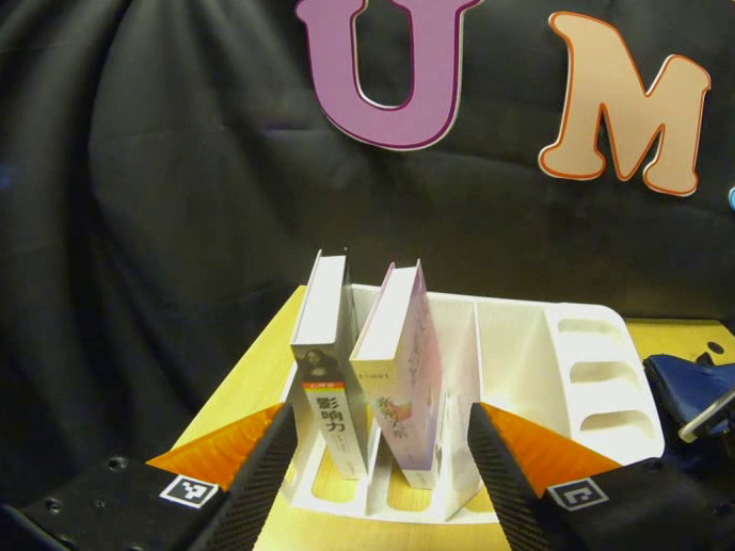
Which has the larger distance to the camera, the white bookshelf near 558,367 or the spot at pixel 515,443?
The white bookshelf near 558,367 lies farther out.
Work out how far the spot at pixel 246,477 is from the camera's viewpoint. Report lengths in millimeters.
About 83 millimeters.
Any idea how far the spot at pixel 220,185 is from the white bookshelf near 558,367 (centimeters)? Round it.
Roughly 55 centimeters.
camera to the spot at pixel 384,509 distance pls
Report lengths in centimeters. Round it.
I'd say 29 centimeters.
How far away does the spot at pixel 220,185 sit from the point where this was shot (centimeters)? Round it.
That's 51 centimeters.
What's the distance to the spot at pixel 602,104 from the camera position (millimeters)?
About 333 millimeters.
